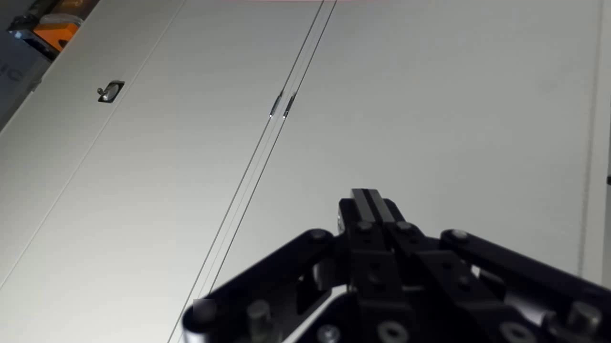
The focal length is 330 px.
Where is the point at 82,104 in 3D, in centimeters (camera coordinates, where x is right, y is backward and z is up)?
(-80.0, -120.1, 24.5)

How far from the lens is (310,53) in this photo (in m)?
0.879

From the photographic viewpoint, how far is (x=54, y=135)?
3.864 ft

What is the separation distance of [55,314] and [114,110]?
63.9 centimetres

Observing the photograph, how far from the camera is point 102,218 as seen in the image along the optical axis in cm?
88.7

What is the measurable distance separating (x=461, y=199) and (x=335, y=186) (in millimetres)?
235

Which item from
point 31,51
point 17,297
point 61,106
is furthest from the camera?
point 31,51

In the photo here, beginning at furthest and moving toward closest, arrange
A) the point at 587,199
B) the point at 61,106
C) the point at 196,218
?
the point at 61,106 > the point at 196,218 > the point at 587,199

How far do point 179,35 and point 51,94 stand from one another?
2.045 feet

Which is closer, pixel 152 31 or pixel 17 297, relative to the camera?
pixel 17 297

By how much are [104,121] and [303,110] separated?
0.732 m

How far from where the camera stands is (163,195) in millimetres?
845

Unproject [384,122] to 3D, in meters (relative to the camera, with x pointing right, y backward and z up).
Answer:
(0.181, -0.702, 0.104)

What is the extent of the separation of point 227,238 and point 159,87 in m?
0.625

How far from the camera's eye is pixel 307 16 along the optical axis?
0.950 meters

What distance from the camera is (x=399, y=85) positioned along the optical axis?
2.401ft

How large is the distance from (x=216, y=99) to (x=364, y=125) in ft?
1.482

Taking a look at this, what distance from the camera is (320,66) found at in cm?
84.6

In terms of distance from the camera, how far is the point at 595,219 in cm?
50.2

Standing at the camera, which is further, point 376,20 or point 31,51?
point 31,51

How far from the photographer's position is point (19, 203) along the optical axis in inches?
41.95

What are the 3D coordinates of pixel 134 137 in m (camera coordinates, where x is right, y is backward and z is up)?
(-0.506, -0.997, 0.101)

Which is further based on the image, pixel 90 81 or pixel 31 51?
pixel 31 51
